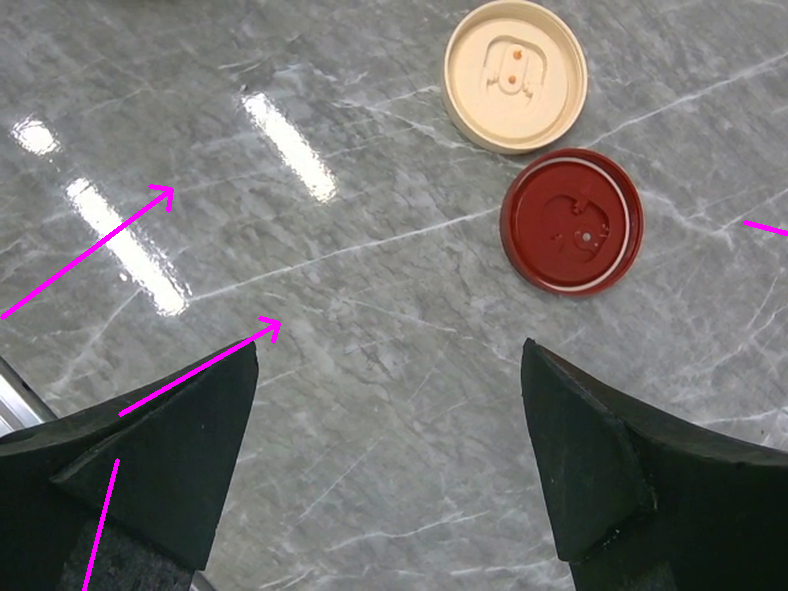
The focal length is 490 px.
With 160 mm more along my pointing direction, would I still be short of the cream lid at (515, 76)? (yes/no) yes
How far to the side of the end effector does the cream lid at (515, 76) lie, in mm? right 93 mm
